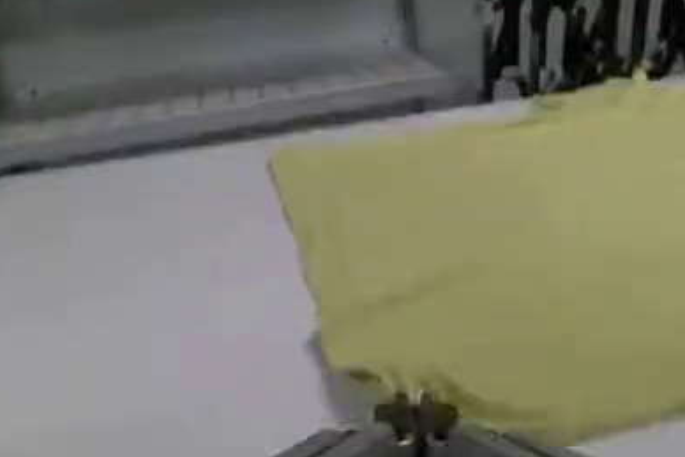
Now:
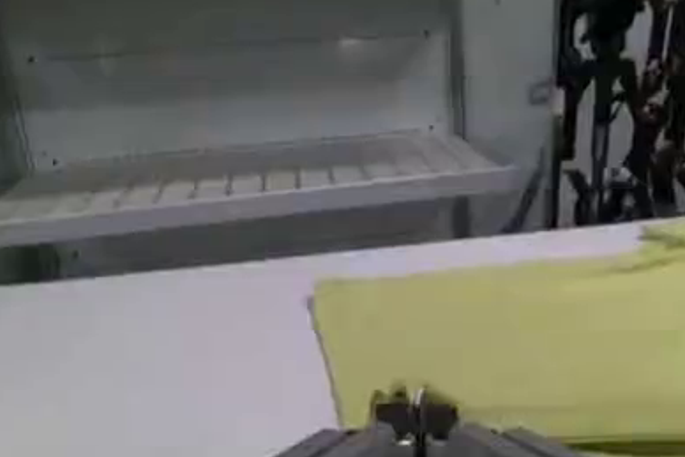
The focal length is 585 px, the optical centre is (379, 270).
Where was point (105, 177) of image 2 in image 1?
[84, 102]
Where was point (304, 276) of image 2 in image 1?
[266, 149]
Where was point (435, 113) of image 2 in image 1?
[388, 28]
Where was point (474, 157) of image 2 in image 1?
[422, 65]
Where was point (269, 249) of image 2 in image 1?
hidden
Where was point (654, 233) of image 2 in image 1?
[543, 104]
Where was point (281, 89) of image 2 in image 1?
[242, 11]
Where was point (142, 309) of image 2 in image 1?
[141, 178]
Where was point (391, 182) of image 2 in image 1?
[346, 90]
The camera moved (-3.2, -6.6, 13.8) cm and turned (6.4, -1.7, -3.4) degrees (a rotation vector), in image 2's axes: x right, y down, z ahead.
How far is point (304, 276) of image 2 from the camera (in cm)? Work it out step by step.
Match in image 1: (266, 149)
Lens distortion: small
Corrected for the turn = (266, 149) rotated by (-6.4, 1.7, 3.4) degrees = (291, 210)
Parallax in y = 210 - 276 = -66 px
Pixels from centre = 210 - 270 = -60 px
Depth = (focal length * move down - pixels from centre * move ahead) / parallax = (585 * (-6.6) - (-60) * 13.8) / (-66) = (-3861 - (-828)) / (-66) = -3033 / (-66) = 46.0 cm
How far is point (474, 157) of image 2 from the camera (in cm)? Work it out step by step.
Match in image 1: (422, 65)
Lens distortion: small
Corrected for the turn = (422, 65) rotated by (-6.4, 1.7, 3.4) degrees = (448, 139)
Parallax in x = 448 - 474 = -26 px
Pixels from centre = 448 - 379 = 69 px
Depth = (focal length * move right - pixels from centre * move ahead) / parallax = (585 * (-3.2) - 69 * 13.8) / (-26) = (-1872 - 952.2) / (-26) = -2824.2 / (-26) = 108.6 cm
